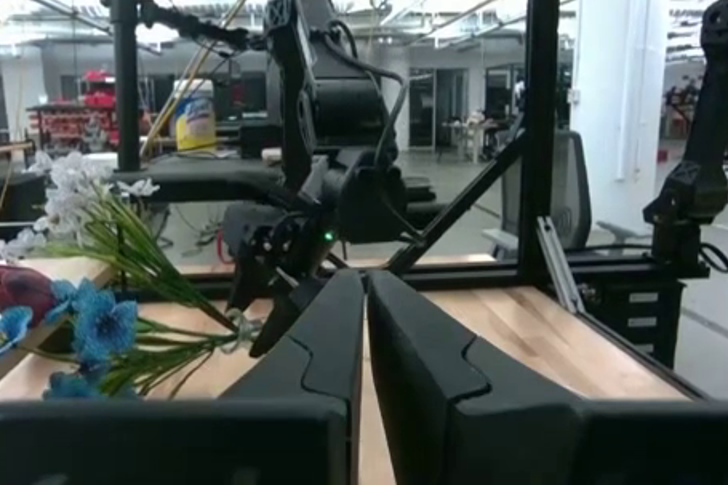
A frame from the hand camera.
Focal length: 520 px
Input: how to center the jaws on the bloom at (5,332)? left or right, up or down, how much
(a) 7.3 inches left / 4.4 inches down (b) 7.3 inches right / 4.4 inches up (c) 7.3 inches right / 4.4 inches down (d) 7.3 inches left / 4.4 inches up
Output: (a)
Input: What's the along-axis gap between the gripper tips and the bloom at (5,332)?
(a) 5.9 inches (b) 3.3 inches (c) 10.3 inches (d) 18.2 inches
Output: (a)
